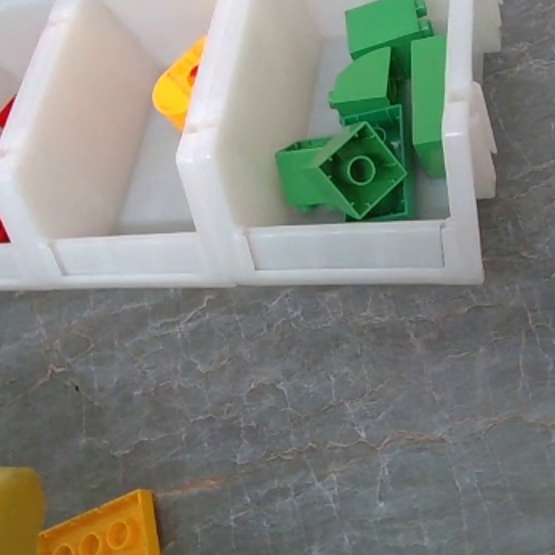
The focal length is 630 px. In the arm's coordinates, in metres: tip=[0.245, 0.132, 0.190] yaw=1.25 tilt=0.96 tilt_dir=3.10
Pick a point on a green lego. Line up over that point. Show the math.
Green lego: at (427, 50)
Spot straight below the gripper: (529, 541)
Gap right in the image ≈ -0.018 m
Gap up in the image ≈ 0.223 m
Image right, in the arm's axes = (cos(yaw), sin(yaw)) = (cos(1.25), sin(1.25)) = (0.315, 0.949)
Image up, in the arm's axes = (-sin(yaw), cos(yaw)) = (-0.949, 0.315)
Move = gap right × image right + gap up × image up = -0.018 × (0.315, 0.949) + 0.223 × (-0.949, 0.315) = (-0.217, 0.053) m
Goal = tip + move = (0.245, 0.132) + (-0.217, 0.053) = (0.028, 0.185) m
Distance to move = √((-0.217)² + 0.053²) = 0.223 m
Lined up to begin with (within 0.02 m)? 0.223 ≥ 0.02, so no
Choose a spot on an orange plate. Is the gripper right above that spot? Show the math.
Orange plate: at (107, 541)
Spot straight below the gripper: (529, 541)
Gap right in the image ≈ -0.190 m
Gap up in the image ≈ 0.002 m
Image right, in the arm's axes = (cos(yaw), sin(yaw)) = (cos(1.25), sin(1.25)) = (0.315, 0.949)
Image up, in the arm's axes = (-sin(yaw), cos(yaw)) = (-0.949, 0.315)
Move = gap right × image right + gap up × image up = -0.190 × (0.315, 0.949) + 0.002 × (-0.949, 0.315) = (-0.062, -0.180) m
Goal = tip + move = (0.245, 0.132) + (-0.062, -0.180) = (0.183, -0.048) m
Distance to move = √((-0.062)² + (-0.180)²) = 0.190 m
Lined up (within 0.02 m)? 0.190 ≥ 0.02, so no
